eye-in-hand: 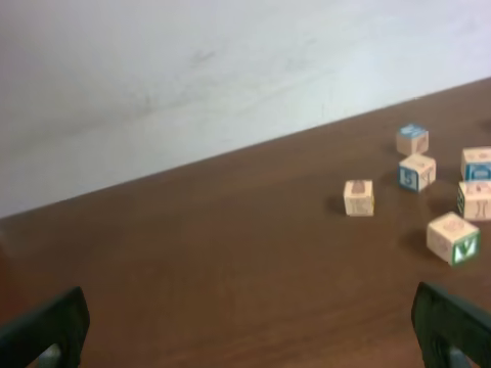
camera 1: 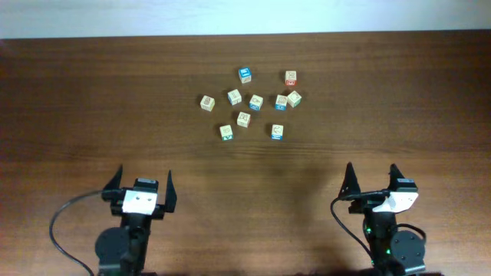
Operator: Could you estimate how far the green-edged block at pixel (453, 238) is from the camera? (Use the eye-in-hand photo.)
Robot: ~29.1 centimetres
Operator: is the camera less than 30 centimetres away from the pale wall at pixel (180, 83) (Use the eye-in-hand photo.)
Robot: no
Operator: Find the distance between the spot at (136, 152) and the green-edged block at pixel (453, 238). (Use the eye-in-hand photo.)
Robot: ~52.6 centimetres
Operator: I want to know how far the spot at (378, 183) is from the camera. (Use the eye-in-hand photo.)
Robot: ~43.3 centimetres
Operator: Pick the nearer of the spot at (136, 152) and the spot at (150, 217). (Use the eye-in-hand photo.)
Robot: the spot at (150, 217)
